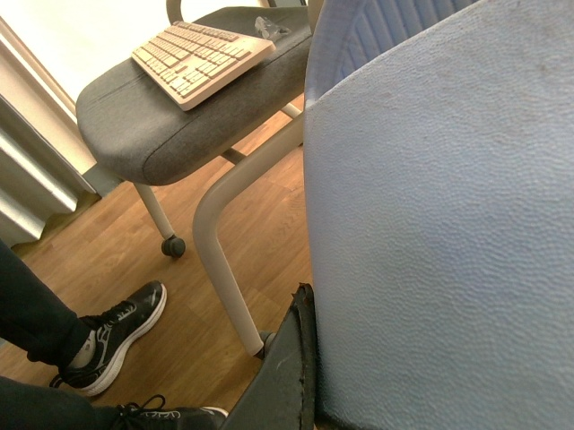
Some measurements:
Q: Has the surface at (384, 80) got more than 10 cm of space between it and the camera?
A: nope
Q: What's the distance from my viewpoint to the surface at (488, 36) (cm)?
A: It's about 6 cm away.
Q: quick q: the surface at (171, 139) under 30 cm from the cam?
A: nope
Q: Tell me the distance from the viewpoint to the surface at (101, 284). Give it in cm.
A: Approximately 99 cm.
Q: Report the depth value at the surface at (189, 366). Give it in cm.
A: Maybe 72 cm.
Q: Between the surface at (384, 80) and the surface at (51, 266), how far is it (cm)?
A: Approximately 136 cm.
